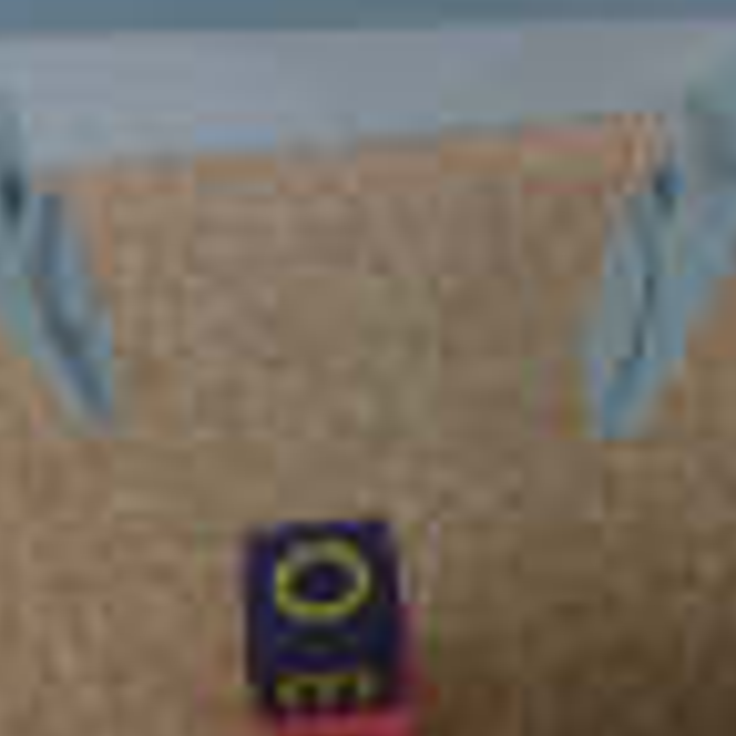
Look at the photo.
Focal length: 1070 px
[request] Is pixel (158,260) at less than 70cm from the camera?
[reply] Yes.
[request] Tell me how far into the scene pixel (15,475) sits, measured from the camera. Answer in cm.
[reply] About 34.8cm.
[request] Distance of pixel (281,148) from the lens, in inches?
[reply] About 17.8in.
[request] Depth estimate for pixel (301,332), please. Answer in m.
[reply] About 0.386m.
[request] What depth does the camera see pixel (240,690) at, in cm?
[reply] About 29.9cm.
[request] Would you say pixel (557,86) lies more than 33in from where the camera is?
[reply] No.
